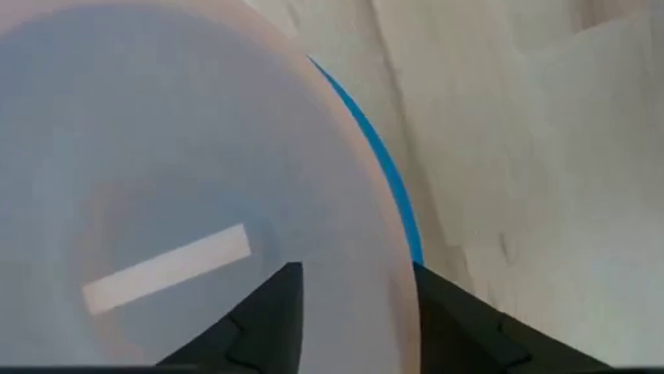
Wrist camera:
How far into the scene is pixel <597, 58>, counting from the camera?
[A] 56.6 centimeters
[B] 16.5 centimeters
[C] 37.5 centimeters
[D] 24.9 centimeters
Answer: B
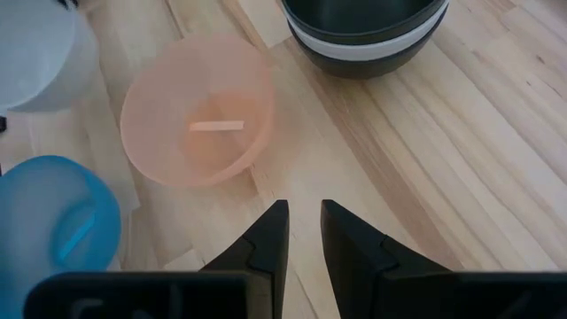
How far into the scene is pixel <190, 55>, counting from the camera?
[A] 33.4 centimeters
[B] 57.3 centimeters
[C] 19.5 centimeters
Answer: A
